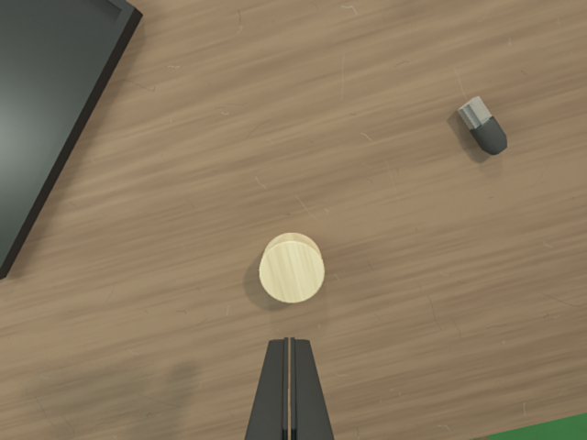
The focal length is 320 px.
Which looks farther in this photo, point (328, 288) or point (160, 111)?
point (328, 288)

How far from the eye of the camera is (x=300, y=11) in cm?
19.3

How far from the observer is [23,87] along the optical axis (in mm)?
199

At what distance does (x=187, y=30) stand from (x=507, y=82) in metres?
0.198

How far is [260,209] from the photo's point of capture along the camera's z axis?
215 mm

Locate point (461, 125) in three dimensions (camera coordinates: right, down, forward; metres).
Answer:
(0.106, -0.060, 0.204)

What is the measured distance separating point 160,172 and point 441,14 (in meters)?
0.198

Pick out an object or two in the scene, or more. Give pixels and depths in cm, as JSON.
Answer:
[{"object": "plug", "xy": [483, 126], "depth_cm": 19.3}, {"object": "cylinder", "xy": [292, 268], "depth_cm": 19.8}]

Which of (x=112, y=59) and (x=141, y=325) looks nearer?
(x=112, y=59)

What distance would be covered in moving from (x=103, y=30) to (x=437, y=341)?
29.7 cm

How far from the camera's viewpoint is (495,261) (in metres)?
0.221

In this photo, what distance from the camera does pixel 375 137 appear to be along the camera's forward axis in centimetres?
20.6

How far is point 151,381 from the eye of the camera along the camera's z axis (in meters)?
0.240

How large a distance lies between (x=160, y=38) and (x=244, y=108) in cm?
6.4

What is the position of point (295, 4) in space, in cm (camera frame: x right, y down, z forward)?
(0.1, -12.8, 19.2)

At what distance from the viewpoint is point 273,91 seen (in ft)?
0.660

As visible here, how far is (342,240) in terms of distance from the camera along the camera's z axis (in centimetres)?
21.9
